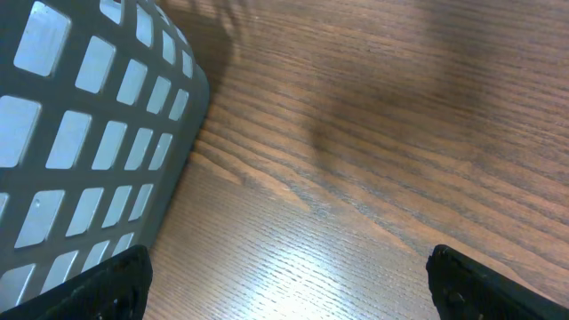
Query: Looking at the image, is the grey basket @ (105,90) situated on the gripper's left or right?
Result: Left, as far as I can tell.
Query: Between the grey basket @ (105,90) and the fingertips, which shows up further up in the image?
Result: The grey basket @ (105,90) is further up in the image.
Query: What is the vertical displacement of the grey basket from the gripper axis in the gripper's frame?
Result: Just 4.5 centimetres up.
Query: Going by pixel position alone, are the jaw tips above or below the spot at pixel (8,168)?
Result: In the photo, the jaw tips are below the spot at pixel (8,168).
